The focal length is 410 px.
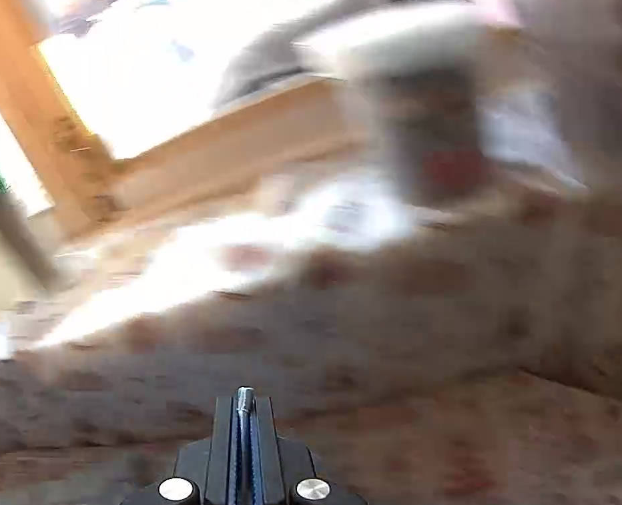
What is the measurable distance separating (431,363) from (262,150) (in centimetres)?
21.2

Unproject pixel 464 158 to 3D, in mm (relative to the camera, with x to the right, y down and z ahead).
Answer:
(85, -52, 209)

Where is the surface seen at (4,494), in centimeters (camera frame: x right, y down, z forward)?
(-36.4, 28.9, 32.7)

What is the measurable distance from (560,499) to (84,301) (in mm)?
409

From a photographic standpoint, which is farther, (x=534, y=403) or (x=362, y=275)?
(x=534, y=403)

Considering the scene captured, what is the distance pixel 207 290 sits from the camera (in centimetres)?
26.2

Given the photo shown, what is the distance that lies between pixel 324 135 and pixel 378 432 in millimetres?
235

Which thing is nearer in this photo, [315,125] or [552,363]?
[552,363]

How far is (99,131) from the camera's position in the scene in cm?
35.7

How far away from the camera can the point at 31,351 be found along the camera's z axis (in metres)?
0.282

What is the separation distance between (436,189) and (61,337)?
30.0cm

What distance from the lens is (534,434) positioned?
247 millimetres

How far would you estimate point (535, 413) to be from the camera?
25.9 cm

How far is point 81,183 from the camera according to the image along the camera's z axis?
1.182ft

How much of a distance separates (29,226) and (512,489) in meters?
0.326

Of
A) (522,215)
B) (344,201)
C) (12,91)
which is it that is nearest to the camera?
(522,215)

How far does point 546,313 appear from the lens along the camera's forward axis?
9.46 inches

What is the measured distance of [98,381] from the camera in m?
0.265

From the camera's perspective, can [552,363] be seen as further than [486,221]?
Yes

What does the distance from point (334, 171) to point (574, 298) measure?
0.641ft

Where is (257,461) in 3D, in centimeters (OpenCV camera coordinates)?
(-1.1, 4.6, 8.2)

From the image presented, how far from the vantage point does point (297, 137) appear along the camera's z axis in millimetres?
326

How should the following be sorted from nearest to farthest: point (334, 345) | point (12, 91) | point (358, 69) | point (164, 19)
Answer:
point (358, 69) < point (334, 345) < point (12, 91) < point (164, 19)
